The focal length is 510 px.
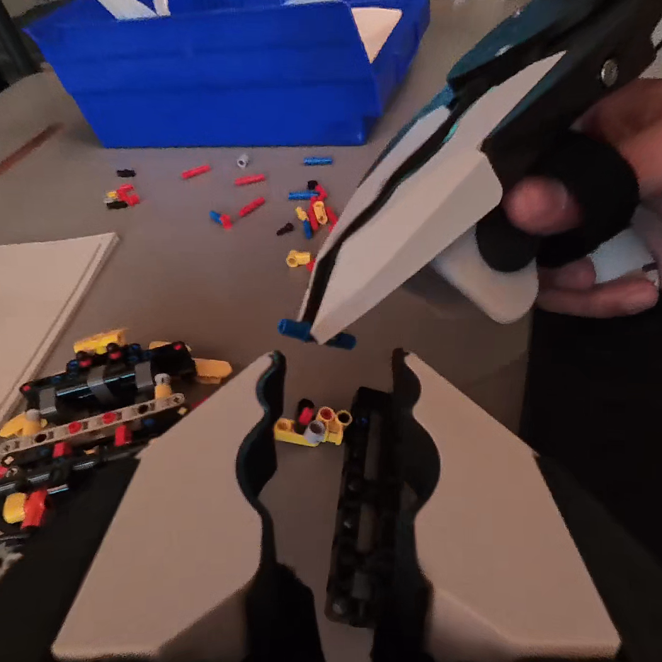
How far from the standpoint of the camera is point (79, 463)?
197 millimetres

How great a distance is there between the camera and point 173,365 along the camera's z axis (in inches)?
10.60

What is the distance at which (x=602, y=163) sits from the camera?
0.478 ft

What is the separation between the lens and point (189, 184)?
446 mm

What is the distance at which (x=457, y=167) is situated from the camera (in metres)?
0.139

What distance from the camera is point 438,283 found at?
18.4cm

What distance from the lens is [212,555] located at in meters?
0.071

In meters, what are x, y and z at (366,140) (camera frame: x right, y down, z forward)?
(0.031, -0.152, 0.448)

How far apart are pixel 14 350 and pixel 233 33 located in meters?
0.270

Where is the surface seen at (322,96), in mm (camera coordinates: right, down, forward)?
(-5, -174, 420)

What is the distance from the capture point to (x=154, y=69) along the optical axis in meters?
0.446

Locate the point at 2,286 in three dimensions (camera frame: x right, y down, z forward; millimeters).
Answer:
(-231, -26, 374)

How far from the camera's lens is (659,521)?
6.42 inches
